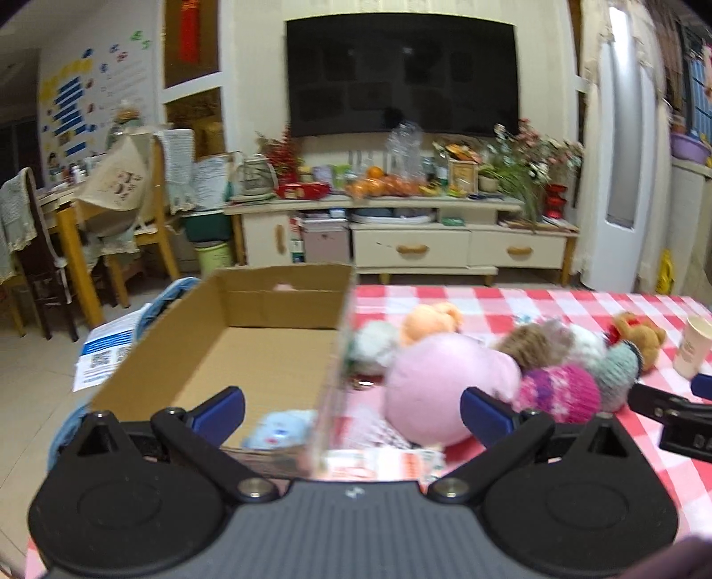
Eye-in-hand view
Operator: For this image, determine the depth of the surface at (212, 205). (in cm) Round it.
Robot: Roughly 148 centimeters from the viewpoint.
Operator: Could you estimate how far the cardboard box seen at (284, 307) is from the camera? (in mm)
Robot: Looks like 443 millimeters.
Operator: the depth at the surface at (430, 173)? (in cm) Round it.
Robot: Estimated at 142 centimeters.
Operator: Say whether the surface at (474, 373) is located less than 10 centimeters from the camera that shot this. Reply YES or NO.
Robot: NO
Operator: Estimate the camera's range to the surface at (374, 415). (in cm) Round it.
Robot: 31 centimeters, roughly.
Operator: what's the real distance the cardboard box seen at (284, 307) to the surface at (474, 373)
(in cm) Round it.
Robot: ~28 centimeters
